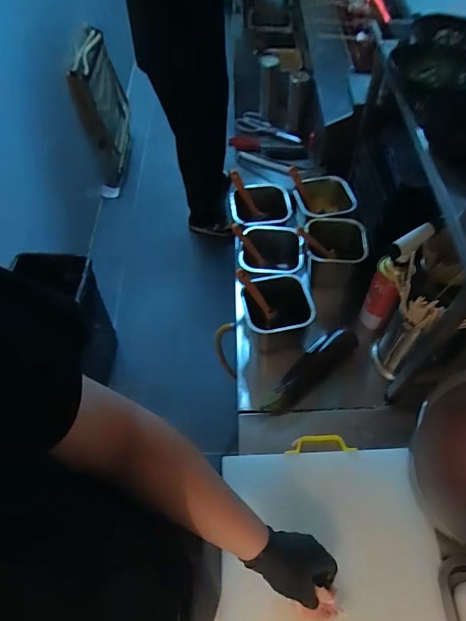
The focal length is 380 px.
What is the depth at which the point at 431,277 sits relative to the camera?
2.223 ft

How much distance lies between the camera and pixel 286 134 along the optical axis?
1189 mm

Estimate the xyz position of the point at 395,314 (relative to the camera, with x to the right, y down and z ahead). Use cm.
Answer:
(31.5, 1.4, 71.2)

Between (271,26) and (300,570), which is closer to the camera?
(300,570)

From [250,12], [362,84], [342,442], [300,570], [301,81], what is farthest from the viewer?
[250,12]

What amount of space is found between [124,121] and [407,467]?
2477mm

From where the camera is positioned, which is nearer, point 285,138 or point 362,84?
point 362,84

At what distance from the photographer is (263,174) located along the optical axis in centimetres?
112.9

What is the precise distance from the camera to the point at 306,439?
66.2 cm

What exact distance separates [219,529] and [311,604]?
176mm

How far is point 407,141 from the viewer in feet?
2.404

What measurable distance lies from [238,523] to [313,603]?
0.167 m

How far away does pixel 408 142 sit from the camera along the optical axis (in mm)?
731

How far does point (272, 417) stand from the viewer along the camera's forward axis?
70.6 cm

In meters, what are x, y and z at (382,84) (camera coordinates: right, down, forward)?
(0.291, -0.421, 0.776)

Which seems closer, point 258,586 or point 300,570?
point 300,570

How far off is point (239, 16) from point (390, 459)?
1.743 m

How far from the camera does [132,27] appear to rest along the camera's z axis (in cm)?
157.6

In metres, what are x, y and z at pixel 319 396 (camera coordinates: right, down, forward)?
(0.176, 0.175, 0.727)

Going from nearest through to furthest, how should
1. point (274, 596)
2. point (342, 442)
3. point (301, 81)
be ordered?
point (274, 596) < point (342, 442) < point (301, 81)

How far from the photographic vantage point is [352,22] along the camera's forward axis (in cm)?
107.8

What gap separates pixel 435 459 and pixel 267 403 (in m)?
0.300

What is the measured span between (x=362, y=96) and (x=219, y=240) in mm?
1147
